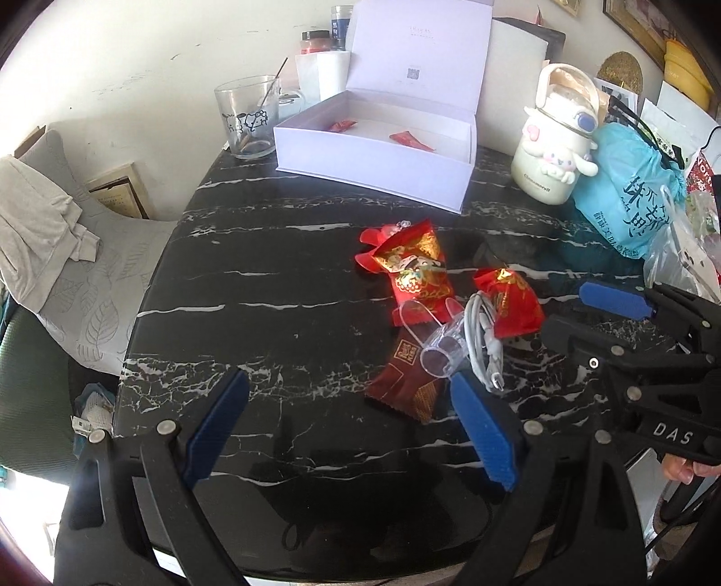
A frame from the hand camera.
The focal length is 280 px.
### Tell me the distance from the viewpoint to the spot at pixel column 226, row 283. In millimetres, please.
Its depth is about 207 mm.

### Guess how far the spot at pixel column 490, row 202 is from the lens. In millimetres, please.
Close to 285 mm.

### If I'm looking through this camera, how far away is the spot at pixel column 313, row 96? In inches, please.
The camera is 16.8 in from the spot at pixel column 313, row 96.

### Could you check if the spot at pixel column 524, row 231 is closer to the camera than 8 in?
no

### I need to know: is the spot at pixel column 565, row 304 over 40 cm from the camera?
no

